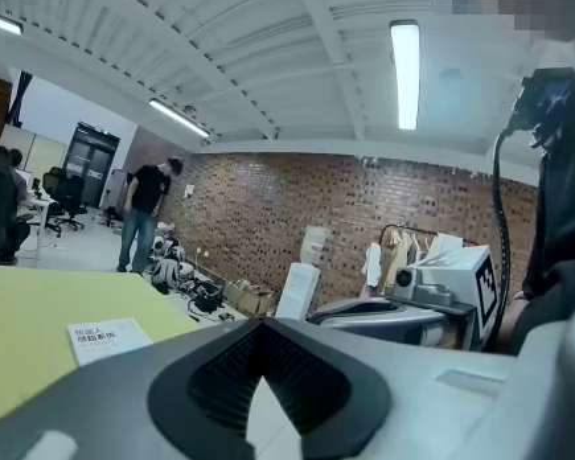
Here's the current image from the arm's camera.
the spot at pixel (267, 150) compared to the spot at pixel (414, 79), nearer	spot at pixel (414, 79)
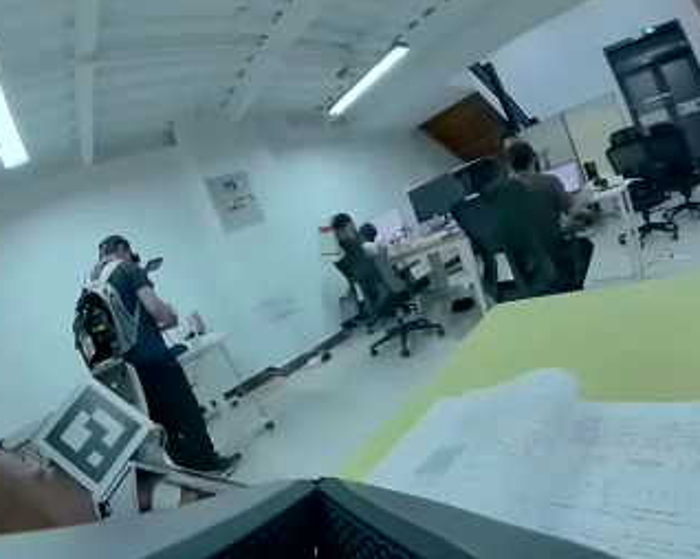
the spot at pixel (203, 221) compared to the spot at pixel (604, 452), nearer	spot at pixel (604, 452)
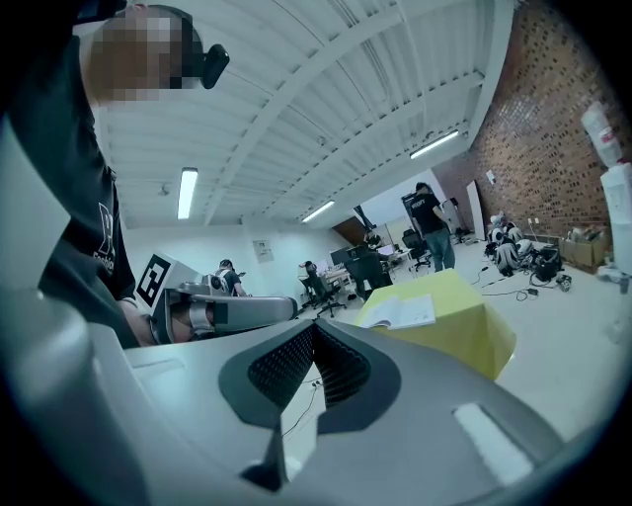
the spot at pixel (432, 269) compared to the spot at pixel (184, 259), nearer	spot at pixel (184, 259)
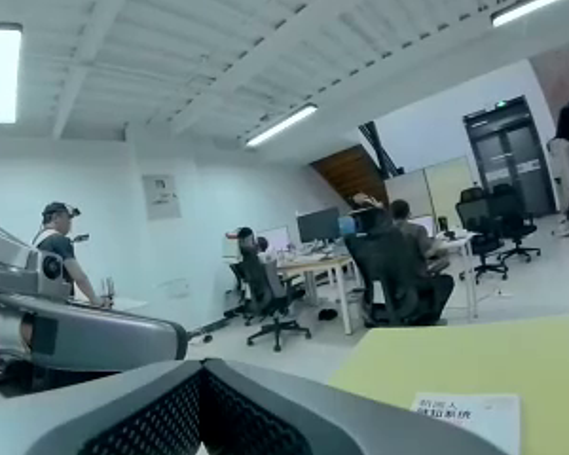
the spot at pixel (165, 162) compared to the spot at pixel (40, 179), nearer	spot at pixel (40, 179)
